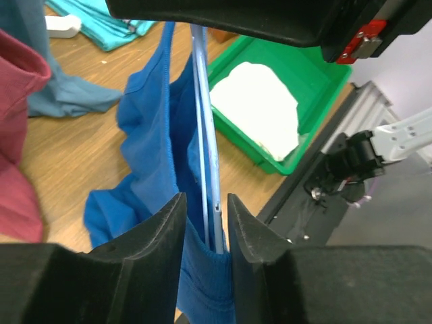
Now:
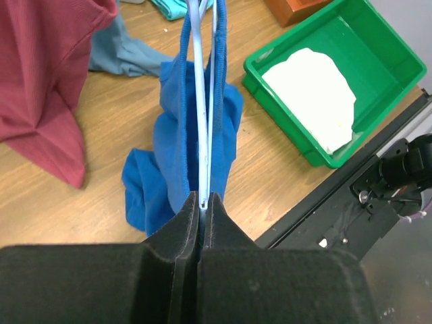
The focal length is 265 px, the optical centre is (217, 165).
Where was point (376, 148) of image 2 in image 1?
[321, 144]
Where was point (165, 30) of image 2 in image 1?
[103, 62]
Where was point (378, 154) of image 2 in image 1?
[323, 151]
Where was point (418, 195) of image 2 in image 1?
[361, 181]
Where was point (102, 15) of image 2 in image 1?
[35, 80]
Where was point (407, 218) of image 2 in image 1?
[355, 204]
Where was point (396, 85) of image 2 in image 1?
[330, 84]
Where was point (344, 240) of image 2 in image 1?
[305, 237]
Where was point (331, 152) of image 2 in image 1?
[281, 159]
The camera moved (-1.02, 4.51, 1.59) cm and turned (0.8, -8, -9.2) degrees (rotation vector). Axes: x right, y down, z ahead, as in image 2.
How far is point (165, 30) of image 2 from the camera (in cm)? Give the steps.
Same point in image 1: (103, 62)
Lens distortion: small
Corrected for the turn = (103, 62) rotated by (-0.8, 8, 9.2) degrees = (161, 57)
Shift in y = 57 - 30 = 27 px
Pixels from centre = 57 - 165 = -108 px
Depth = (focal length · move down - pixels from centre · move ahead) / shift = (265 · 4.51 - (-108) · 1.59) / 27 = (1195.15 - (-171.72)) / 27 = 1366.87 / 27 = 50.6 cm
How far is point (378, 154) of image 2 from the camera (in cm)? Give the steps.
Same point in image 1: (323, 151)
Lens distortion: small
Corrected for the turn = (323, 151) rotated by (-0.8, 8, 9.2) degrees = (369, 175)
Shift in y = 175 - 154 = 21 px
Pixels from centre = 175 - 165 = 10 px
Depth = (focal length · move down - pixels from centre · move ahead) / shift = (265 · 4.51 - 10 · 1.59) / 21 = (1195.15 - 15.9) / 21 = 1179.25 / 21 = 56.2 cm
